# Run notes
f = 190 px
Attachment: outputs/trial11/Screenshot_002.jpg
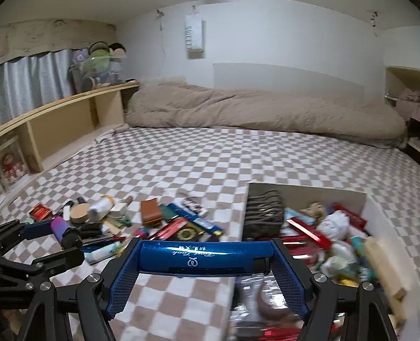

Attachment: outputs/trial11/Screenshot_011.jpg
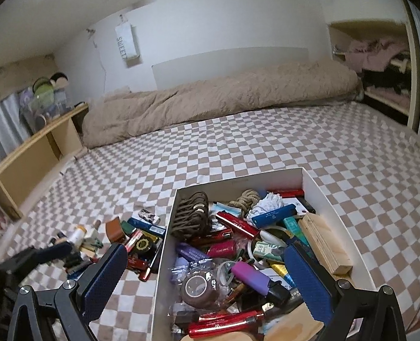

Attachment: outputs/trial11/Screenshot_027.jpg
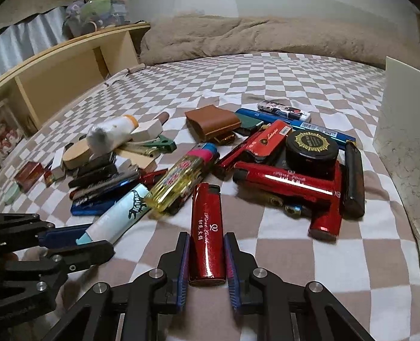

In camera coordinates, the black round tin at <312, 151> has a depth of 132 millimetres.
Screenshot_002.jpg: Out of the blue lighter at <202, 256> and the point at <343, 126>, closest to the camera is the blue lighter at <202, 256>.
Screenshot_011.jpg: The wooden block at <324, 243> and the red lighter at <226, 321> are 170 millimetres apart.
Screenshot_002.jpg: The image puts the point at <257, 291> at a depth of 156 millimetres.
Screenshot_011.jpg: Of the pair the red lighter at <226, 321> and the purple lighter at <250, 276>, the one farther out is the purple lighter.
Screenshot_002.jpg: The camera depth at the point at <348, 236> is 234 millimetres.
